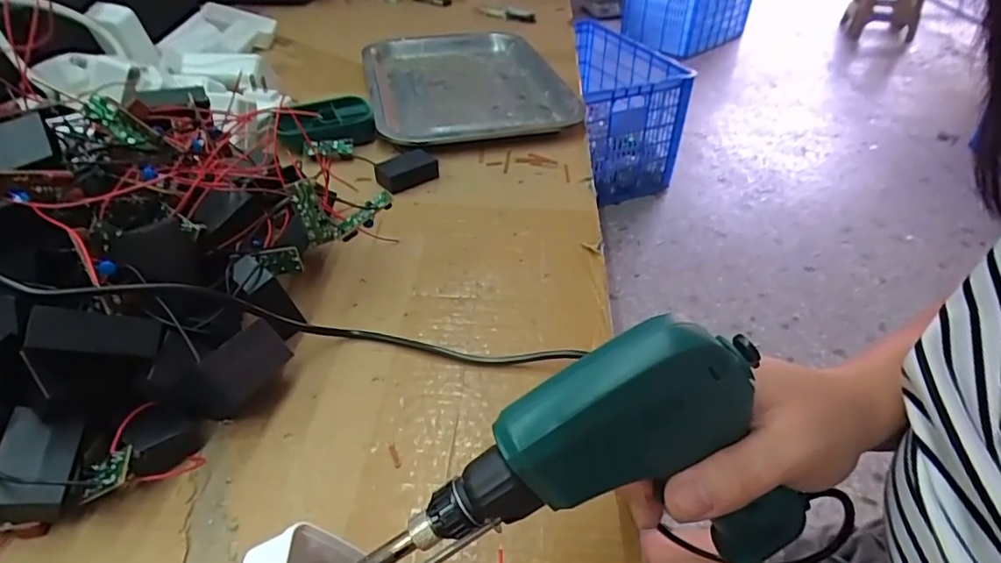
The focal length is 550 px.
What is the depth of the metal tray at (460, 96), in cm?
63.0
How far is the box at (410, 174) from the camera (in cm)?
47.8
